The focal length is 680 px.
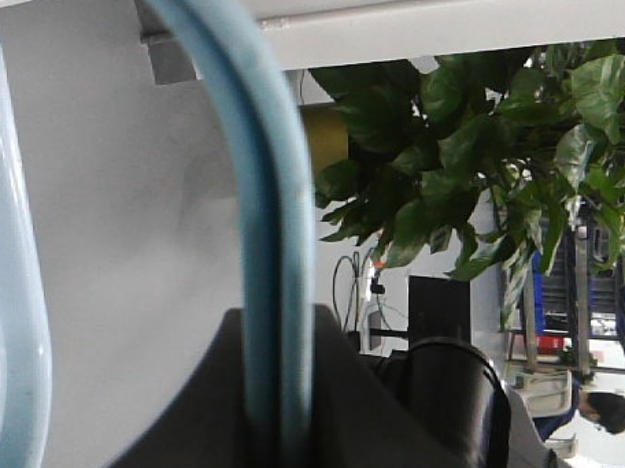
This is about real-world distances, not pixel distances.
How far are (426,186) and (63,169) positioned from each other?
3.113ft

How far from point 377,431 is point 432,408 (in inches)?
13.41

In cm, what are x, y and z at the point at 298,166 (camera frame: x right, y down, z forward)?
(-0.2, -0.8, 8.3)

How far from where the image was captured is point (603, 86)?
1539mm

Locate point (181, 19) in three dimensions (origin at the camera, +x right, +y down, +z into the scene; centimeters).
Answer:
(-1.5, -2.5, 7.7)

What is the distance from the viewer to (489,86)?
1.68m

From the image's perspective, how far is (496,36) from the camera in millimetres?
1339

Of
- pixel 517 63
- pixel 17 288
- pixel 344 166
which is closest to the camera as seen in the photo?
pixel 17 288

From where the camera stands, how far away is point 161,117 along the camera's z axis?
1617 mm

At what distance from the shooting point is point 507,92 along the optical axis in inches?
65.49

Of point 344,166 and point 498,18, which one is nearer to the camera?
point 498,18

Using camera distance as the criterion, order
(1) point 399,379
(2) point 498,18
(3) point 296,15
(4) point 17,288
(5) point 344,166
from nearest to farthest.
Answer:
(4) point 17,288 → (1) point 399,379 → (2) point 498,18 → (3) point 296,15 → (5) point 344,166

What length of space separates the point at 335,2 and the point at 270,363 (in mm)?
1436

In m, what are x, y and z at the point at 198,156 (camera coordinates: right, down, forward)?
(-0.303, -0.203, 1.766)

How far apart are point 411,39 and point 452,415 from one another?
112.7cm

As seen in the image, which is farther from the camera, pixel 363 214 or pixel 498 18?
pixel 363 214

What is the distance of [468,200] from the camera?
187.5cm

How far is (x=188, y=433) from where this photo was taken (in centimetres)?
8.3

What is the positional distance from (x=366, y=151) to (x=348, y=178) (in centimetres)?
9.4

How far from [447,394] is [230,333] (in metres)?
0.33

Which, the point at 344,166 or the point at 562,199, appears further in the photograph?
the point at 344,166

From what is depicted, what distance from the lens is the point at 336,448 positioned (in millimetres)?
87

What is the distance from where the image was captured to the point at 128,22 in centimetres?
151.2
